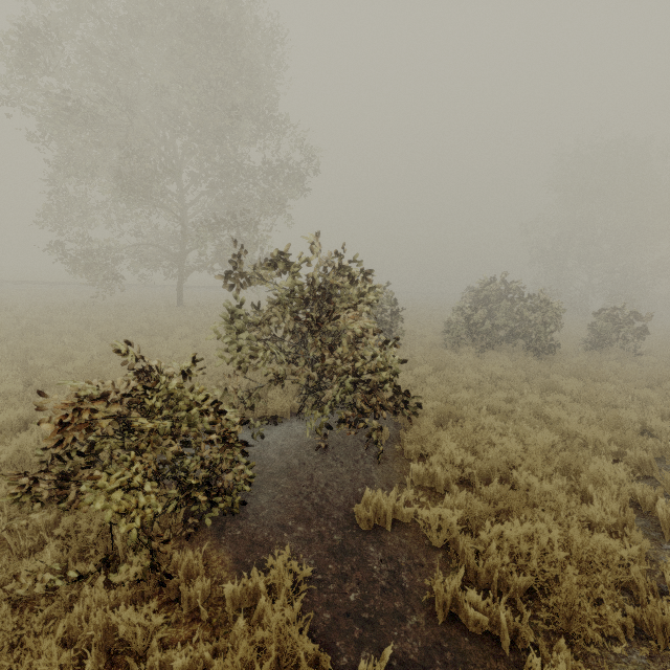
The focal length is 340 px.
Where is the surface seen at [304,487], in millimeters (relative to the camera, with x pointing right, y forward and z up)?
(-476, 5168, -2350)

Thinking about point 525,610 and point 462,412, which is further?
point 462,412

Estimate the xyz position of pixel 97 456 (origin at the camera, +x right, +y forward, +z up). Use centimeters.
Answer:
(-257, 363, -132)

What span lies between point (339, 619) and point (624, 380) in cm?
1273

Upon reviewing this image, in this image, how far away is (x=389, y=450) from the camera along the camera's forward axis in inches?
252

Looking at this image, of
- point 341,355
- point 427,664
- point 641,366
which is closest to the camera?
point 427,664

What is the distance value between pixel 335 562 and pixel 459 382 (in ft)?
23.2

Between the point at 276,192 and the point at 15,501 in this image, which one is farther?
the point at 276,192

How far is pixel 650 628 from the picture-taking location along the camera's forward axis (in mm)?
3090

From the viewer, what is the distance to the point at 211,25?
1328 centimetres

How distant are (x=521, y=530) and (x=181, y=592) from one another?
361 cm

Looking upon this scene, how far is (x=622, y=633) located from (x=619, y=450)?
4.68 meters

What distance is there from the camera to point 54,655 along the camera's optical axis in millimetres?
2250

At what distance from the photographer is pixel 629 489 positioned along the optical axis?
541cm

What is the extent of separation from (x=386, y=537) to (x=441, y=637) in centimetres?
122

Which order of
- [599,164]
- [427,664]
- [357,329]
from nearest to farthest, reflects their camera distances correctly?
[427,664]
[357,329]
[599,164]

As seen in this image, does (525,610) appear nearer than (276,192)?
Yes

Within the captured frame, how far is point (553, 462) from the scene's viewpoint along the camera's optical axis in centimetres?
543

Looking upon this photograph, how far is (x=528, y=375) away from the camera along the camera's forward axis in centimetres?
1158

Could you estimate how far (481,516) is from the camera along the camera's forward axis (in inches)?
172

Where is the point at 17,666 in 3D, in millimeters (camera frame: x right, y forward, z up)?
(-2334, 2461, -2434)

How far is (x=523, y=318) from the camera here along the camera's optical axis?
14.5m
